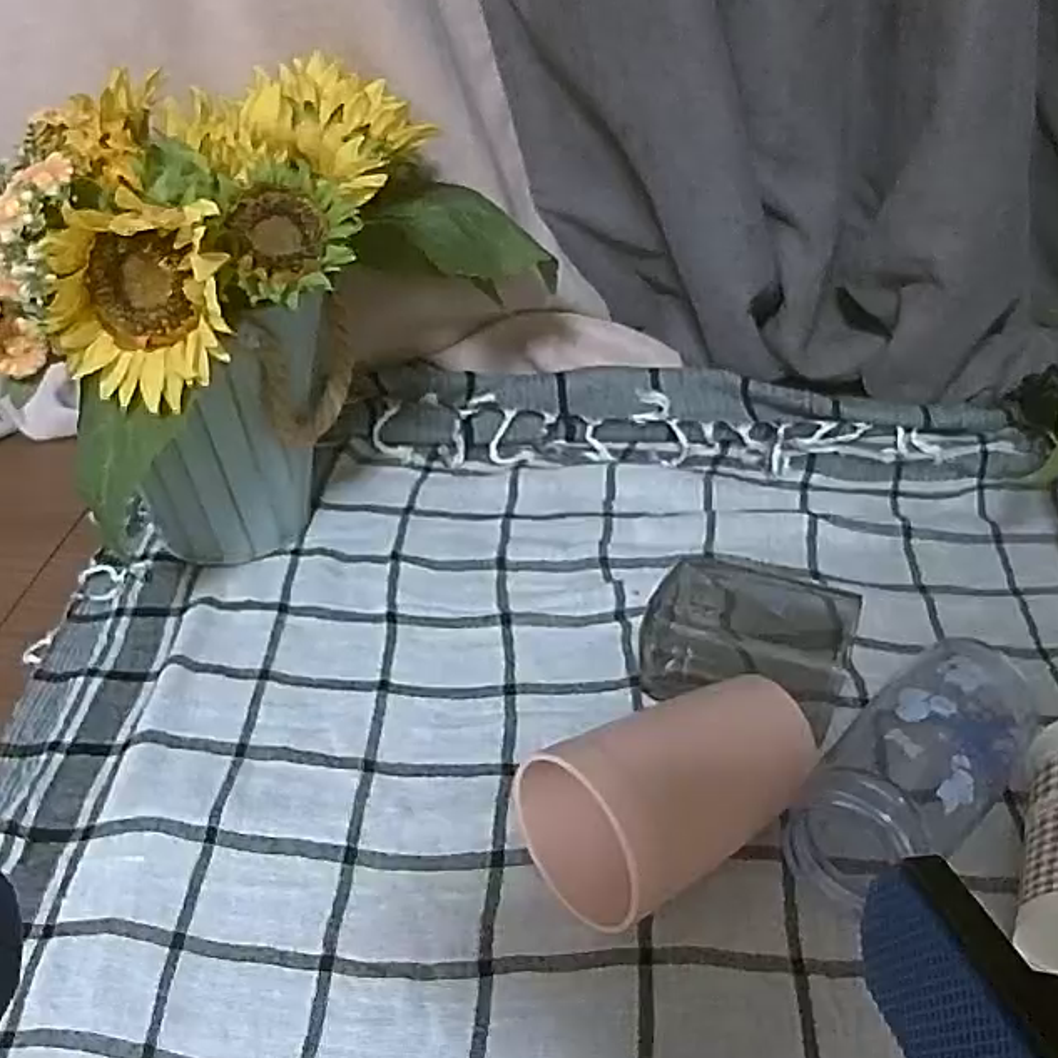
Would light from a torch held at the pink cup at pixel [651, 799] have to travel left or right across the picture to reach the sunflower vase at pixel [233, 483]?
(a) left
(b) right
Answer: a
If someone said the pink cup is to the right of the sunflower vase in this photo, would they be right?
(a) no
(b) yes
Answer: b
If a horizontal line swept up the image from its bottom edge, which would it touch first, the pink cup or the sunflower vase?
(a) the pink cup
(b) the sunflower vase
Answer: a
If a portrait-mode effect kept the foreground crisp and blurred the background, which of the sunflower vase or the pink cup would end up blurrier?
(a) the sunflower vase
(b) the pink cup
Answer: a
